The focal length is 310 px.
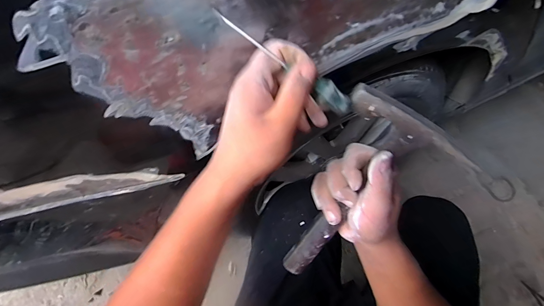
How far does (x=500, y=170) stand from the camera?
1.10m

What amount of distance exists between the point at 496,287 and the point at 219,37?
3.500ft

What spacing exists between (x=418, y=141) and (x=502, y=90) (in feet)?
2.34

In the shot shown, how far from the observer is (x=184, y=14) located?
0.29m

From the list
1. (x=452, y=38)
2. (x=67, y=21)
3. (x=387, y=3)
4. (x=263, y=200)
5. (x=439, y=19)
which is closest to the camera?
(x=67, y=21)

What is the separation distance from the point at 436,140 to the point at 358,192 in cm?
9.6

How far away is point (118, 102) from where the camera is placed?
0.32m

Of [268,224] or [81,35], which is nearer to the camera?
[81,35]

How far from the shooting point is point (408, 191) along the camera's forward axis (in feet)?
3.73

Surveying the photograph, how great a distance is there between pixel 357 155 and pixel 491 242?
3.141 ft

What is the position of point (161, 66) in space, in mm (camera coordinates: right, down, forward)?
(-108, -85, 305)

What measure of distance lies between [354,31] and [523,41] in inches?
19.02

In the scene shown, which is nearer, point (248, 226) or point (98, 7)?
point (98, 7)

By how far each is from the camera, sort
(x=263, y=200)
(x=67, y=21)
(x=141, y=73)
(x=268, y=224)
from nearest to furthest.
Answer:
(x=67, y=21)
(x=141, y=73)
(x=268, y=224)
(x=263, y=200)

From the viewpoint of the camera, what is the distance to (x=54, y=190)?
0.38 meters

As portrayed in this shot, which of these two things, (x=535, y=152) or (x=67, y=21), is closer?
(x=67, y=21)

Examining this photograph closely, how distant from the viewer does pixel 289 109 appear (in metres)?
0.26

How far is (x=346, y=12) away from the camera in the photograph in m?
0.33

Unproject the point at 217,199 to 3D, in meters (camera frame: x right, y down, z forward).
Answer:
(-0.050, 0.043, 0.285)

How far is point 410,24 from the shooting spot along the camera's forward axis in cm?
37.7

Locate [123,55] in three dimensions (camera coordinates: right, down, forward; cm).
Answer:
(-13.8, -9.0, 28.9)

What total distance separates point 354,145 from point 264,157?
122 millimetres

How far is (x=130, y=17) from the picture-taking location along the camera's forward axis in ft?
0.90
